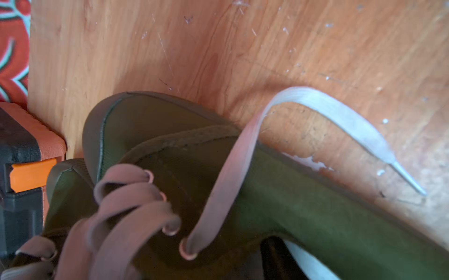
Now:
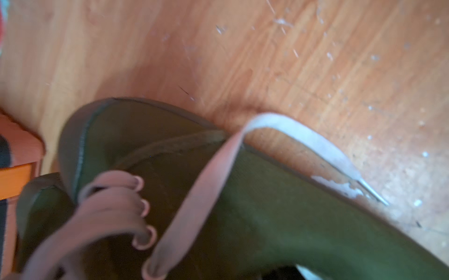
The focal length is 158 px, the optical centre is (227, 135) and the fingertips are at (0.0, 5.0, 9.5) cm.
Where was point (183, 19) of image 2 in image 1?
[158, 15]
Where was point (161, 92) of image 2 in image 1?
[145, 86]
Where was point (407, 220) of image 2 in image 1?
[371, 191]
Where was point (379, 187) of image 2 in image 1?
[342, 159]
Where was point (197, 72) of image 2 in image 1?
[172, 63]
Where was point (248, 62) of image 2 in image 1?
[213, 47]
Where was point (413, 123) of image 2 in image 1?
[371, 89]
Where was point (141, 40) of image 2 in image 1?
[126, 40]
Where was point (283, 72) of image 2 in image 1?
[244, 52]
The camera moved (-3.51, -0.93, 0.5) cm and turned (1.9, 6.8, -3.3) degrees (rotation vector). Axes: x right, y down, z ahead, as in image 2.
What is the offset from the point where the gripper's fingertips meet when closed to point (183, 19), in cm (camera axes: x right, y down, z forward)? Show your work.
Match in image 1: (158, 15)
Lens distortion: small
With the camera's turn undone = (158, 15) rotated by (-1.9, -6.8, 3.3) degrees = (144, 12)
Disparity in x = 144 − 183 = -39 px
Pixels from centre = 144 − 227 = -83 px
Depth = (focal length × move right − pixels from centre × move ahead) / disparity = (158 × (-3.51) − (-83) × 0.5) / (-39) = (-554.58 − (-41.5)) / (-39) = -513.08 / (-39) = 13.2 cm
Right of the camera ≈ -3.6 cm
Down from the camera ≈ -9.1 cm
Offset = (right, down, depth) − fingertips = (-3.6, -9.1, 13.2) − (0.0, 5.0, 9.5) = (-3.6, -14.1, 3.7) cm
Would the fingertips close on that exact spot? no
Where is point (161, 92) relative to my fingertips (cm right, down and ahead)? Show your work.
Match in image 1: (145, 86)
Lens distortion: small
With the camera's turn undone = (145, 86) rotated by (-1.9, -6.8, 3.3) degrees = (124, 83)
Disparity in x = 124 − 161 = -37 px
Pixels from centre = 124 − 227 = -103 px
Depth = (focal length × move right − pixels from centre × move ahead) / disparity = (158 × (-3.51) − (-103) × 0.5) / (-37) = (-554.58 − (-51.5)) / (-37) = -503.08 / (-37) = 13.6 cm
Right of the camera ≈ -5.7 cm
Down from the camera ≈ -3.5 cm
Offset = (right, down, depth) − fingertips = (-5.7, -3.5, 13.6) − (0.0, 5.0, 9.5) = (-5.7, -8.5, 4.1) cm
Would the fingertips close on that exact spot? no
